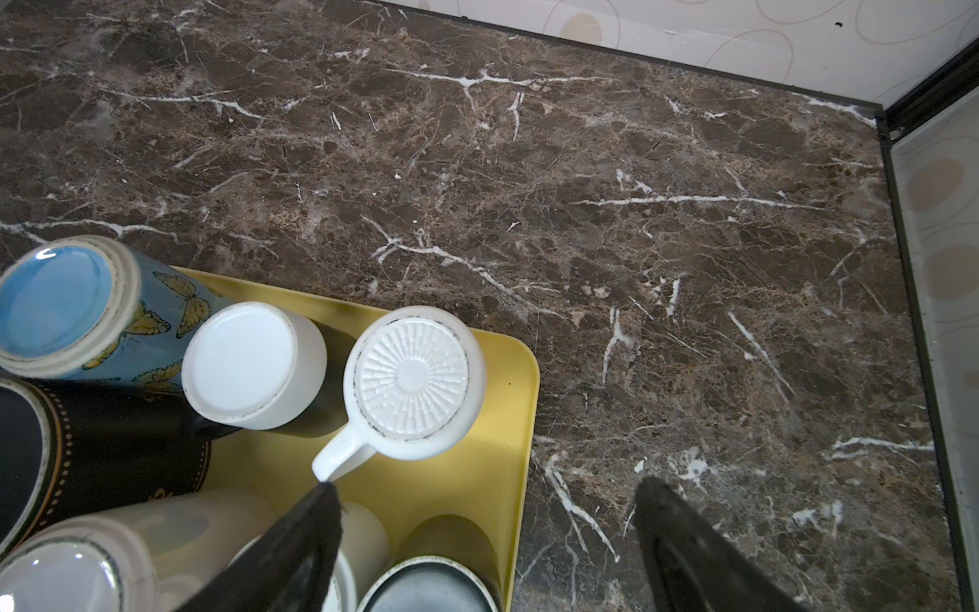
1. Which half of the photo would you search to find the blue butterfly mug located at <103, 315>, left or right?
left
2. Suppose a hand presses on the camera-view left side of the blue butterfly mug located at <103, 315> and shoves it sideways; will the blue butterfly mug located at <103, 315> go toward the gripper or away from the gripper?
toward the gripper
